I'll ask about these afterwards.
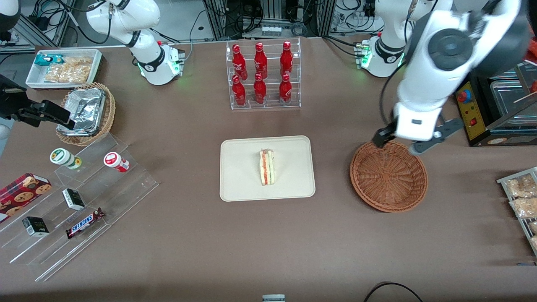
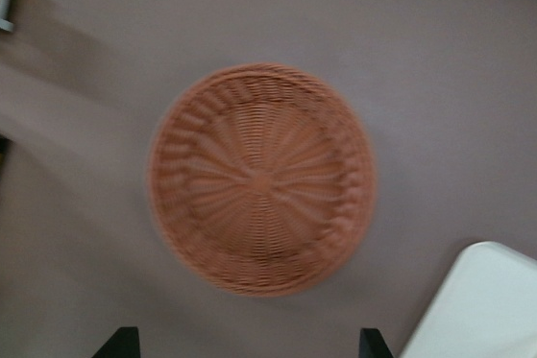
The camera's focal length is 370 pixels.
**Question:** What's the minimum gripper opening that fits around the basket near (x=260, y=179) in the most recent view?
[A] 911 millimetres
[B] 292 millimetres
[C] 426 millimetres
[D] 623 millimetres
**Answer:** B

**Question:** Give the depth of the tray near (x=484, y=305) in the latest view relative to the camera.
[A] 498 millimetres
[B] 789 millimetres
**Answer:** A

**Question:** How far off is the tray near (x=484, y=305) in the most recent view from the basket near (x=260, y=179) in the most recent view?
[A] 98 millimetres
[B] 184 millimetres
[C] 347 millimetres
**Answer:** C

